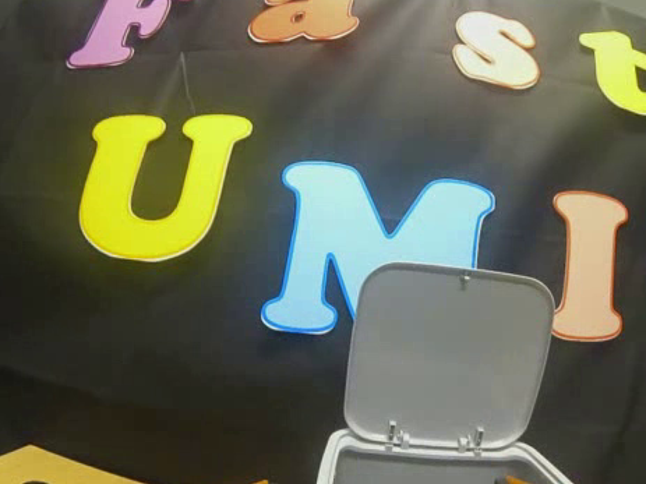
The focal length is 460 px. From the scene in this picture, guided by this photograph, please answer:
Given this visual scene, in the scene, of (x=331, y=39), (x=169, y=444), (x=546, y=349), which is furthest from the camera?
(x=331, y=39)

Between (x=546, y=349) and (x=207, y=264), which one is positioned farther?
(x=207, y=264)

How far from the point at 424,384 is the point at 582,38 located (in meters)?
0.927

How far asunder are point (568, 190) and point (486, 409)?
1.701 feet

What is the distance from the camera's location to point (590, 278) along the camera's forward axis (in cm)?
66.3

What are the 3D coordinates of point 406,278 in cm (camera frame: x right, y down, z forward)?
(7.3, 3.6, 38.2)

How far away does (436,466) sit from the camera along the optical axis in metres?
0.378

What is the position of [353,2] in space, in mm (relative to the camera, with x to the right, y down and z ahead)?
(40, -576, 809)

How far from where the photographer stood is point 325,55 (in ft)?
2.539

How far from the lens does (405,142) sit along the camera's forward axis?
72.5 cm

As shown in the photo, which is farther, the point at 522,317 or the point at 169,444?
the point at 169,444

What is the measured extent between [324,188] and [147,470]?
2.009 ft

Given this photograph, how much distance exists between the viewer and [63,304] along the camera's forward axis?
662mm

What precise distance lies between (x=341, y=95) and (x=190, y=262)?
40.9cm

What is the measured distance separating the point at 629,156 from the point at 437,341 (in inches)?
26.36

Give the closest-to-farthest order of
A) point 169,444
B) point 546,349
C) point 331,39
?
point 546,349, point 169,444, point 331,39

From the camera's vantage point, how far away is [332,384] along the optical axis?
64.0 cm

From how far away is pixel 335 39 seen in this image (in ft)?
2.571

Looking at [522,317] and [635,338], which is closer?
[522,317]

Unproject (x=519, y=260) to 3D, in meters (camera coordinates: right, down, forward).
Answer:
(0.319, 0.028, 0.674)

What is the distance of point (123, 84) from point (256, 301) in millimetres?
532

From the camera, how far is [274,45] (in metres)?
0.781

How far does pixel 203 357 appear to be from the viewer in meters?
0.654
